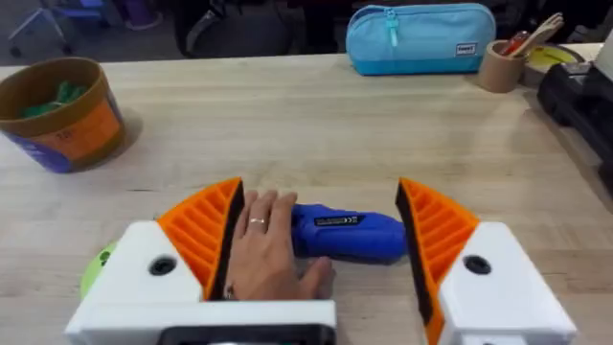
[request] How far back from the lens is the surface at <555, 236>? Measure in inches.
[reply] 18.3 inches.
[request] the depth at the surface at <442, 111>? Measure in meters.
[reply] 0.540 meters.
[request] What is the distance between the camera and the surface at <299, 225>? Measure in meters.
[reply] 0.388 meters.
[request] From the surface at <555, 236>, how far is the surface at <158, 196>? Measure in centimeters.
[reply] 54.4 centimeters.
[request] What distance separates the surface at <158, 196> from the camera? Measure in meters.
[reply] 0.498 meters.
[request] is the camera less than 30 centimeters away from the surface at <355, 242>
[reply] No.
